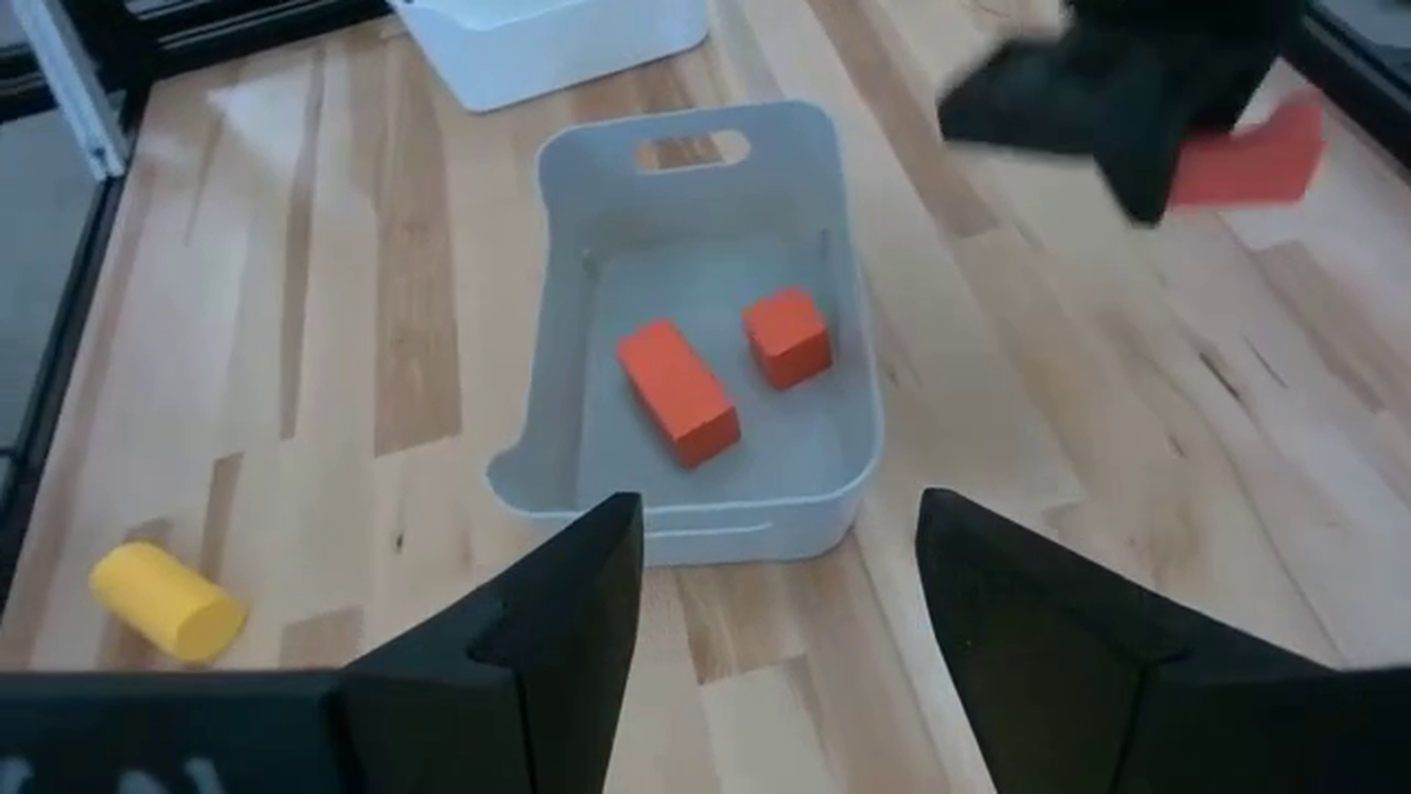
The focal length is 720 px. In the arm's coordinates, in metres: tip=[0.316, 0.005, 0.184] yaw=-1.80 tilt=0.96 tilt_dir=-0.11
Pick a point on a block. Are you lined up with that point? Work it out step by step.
Block: at (677, 387)
Where the gripper would land if it went straight down: (828, 733)
Offset right in the image ~ -0.052 m
Offset up in the image ~ 0.132 m
Image right, in the arm's axes = (cos(yaw), sin(yaw)) = (cos(-1.80), sin(-1.80)) = (-0.227, -0.974)
Image up, in the arm's axes = (-sin(yaw), cos(yaw)) = (0.974, -0.227)
Move = offset right * image right + offset up * image up = -0.052 * (-0.227, -0.974) + 0.132 * (0.974, -0.227) = (0.140, 0.021) m
Target = tip + move = (0.316, 0.005) + (0.140, 0.021) = (0.456, 0.026) m
Length of the move = sqrt(0.140**2 + 0.021**2) = 0.142 m
Lined up (within 0.02 m)? 0.142 >= 0.02, so no
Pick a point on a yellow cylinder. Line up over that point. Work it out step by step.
Yellow cylinder: at (184, 614)
Where the gripper would land if it went straight down: (828, 733)
Offset right in the image ~ -0.257 m
Offset up in the image ~ 0.043 m
Image right, in the arm's axes = (cos(yaw), sin(yaw)) = (cos(-1.80), sin(-1.80)) = (-0.227, -0.974)
Image up, in the arm's axes = (-sin(yaw), cos(yaw)) = (0.974, -0.227)
Move = offset right * image right + offset up * image up = -0.257 * (-0.227, -0.974) + 0.043 * (0.974, -0.227) = (0.100, 0.241) m
Target = tip + move = (0.316, 0.005) + (0.100, 0.241) = (0.416, 0.246) m
Length of the move = sqrt(0.100**2 + 0.241**2) = 0.261 m
Already lined up (within 0.02 m)? 0.261 >= 0.02, so no
